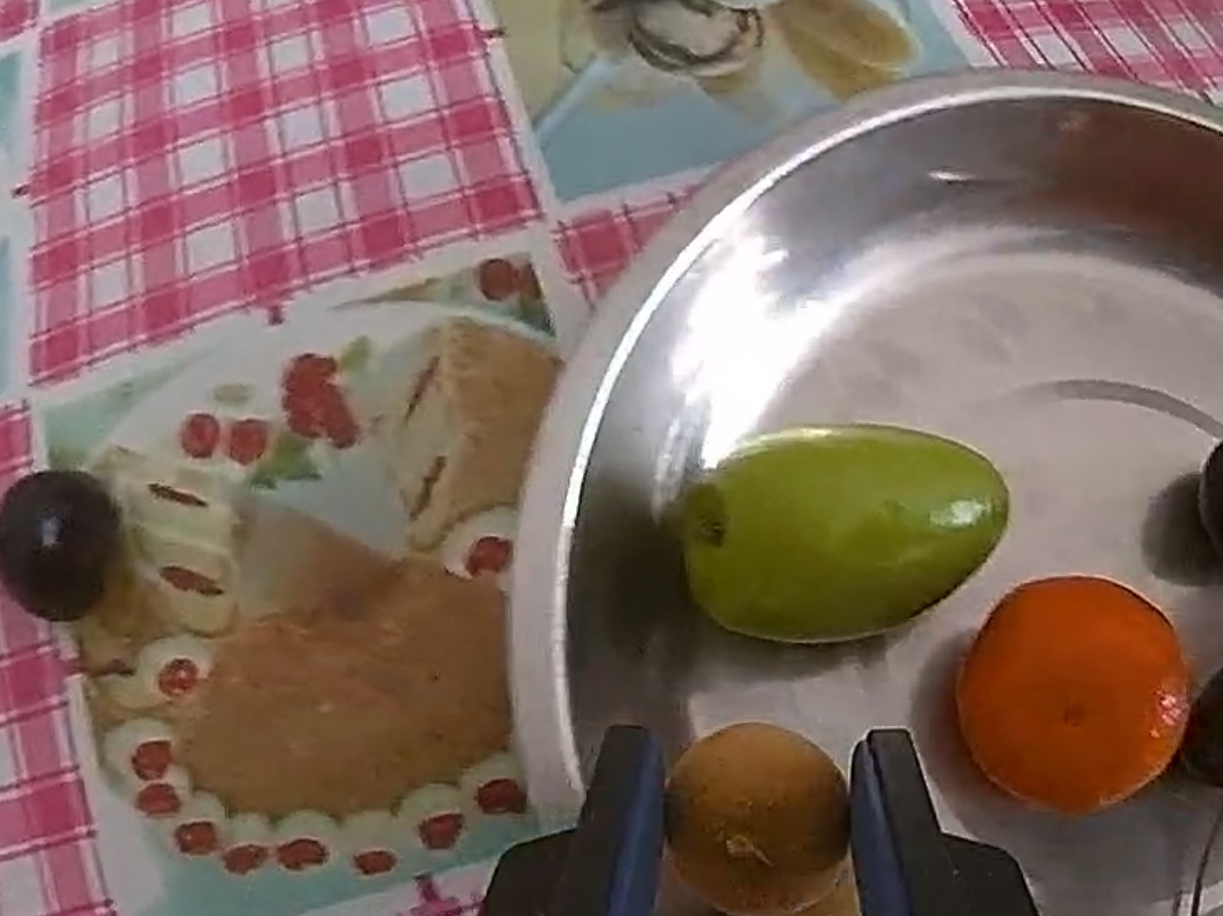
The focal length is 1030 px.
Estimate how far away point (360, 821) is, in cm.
16.4
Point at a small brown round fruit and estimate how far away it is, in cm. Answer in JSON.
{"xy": [748, 798], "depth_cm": 12.0}
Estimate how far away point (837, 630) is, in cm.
16.6
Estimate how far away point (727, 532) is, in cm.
16.3
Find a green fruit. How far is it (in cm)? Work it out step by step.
Location: (823, 535)
Edge pixels: (678, 533), (1002, 533)
Span in pixels = 1002 - 678 = 324 px
True span ≈ 5.4 cm
Depth = focal length * true span / span in pixels = 1030 * 5.4 / 324 = 17.2 cm
